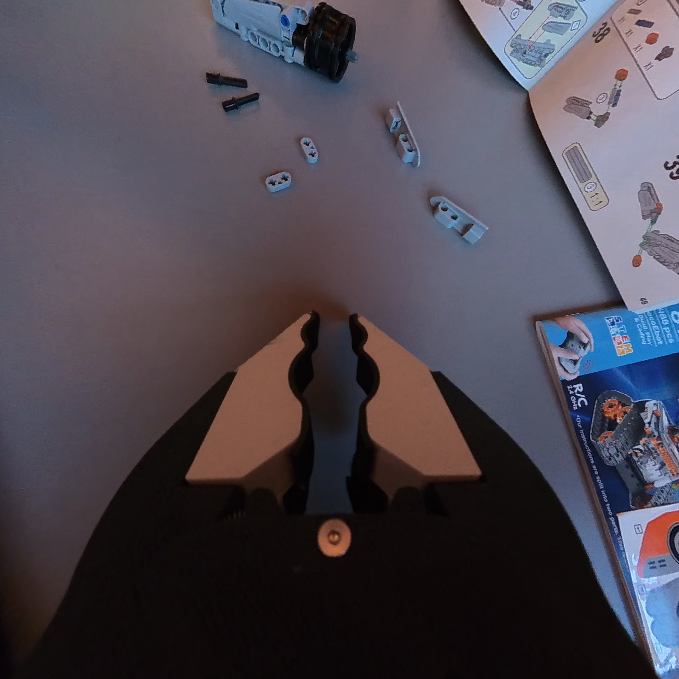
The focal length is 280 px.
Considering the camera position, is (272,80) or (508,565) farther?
(272,80)

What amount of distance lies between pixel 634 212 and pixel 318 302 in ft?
0.668

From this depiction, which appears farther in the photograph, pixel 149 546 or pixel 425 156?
pixel 425 156

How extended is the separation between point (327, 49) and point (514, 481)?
0.234 metres

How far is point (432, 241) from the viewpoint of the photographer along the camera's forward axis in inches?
6.99

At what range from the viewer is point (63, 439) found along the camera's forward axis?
0.126 metres

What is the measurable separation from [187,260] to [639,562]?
0.953 ft

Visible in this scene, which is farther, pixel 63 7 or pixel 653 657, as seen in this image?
pixel 63 7

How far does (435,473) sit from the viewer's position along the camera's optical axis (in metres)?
0.064

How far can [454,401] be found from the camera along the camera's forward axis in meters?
0.083

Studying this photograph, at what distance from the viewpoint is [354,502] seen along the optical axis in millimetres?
139

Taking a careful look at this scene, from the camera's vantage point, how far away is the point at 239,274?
15.2 cm

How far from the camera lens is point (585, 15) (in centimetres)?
17.9

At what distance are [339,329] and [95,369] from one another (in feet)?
0.390

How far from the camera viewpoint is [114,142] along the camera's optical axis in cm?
15.9

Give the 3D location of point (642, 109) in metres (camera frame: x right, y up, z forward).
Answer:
(0.176, 0.134, 0.166)

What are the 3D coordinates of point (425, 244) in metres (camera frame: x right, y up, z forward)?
(0.053, 0.059, 0.176)
